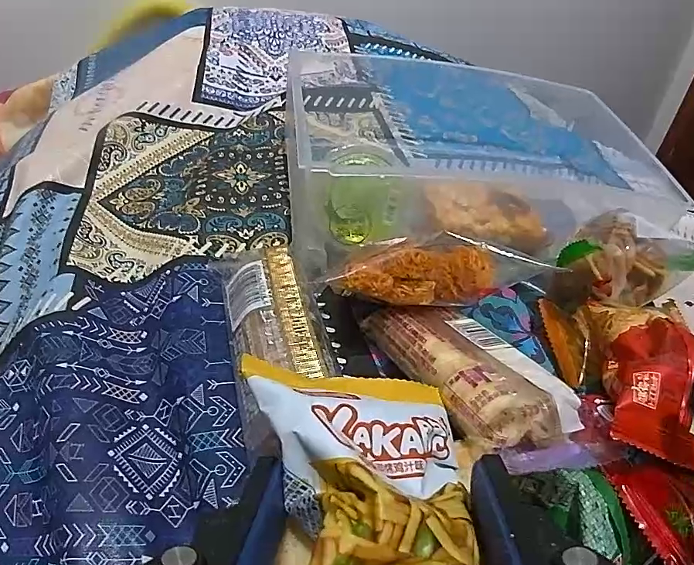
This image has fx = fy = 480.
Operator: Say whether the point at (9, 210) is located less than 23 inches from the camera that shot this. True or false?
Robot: true
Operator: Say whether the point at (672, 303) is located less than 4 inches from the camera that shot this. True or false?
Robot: false
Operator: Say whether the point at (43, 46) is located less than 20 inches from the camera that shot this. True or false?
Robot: false
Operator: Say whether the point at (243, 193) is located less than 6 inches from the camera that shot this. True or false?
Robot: false
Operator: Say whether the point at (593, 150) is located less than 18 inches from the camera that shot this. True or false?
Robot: true
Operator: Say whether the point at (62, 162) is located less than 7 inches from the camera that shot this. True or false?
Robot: false
